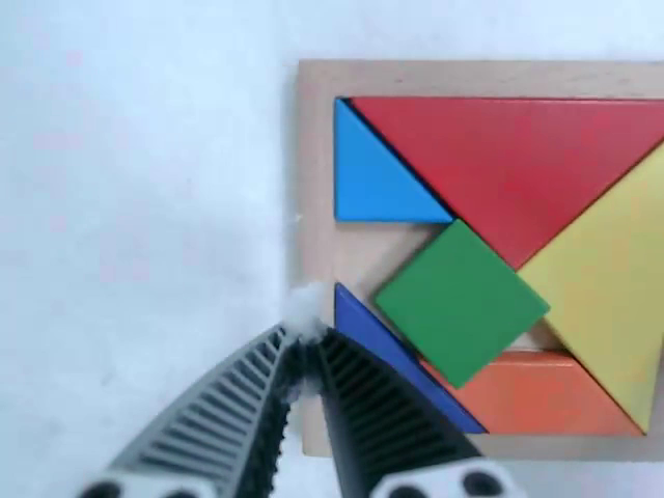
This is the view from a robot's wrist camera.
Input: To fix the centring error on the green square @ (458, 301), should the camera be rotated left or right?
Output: right
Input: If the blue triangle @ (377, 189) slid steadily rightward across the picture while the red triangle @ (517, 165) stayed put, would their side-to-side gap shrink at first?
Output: yes
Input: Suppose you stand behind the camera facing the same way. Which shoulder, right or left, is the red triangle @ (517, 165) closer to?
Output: right
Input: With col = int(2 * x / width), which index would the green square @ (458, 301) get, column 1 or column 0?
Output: column 1
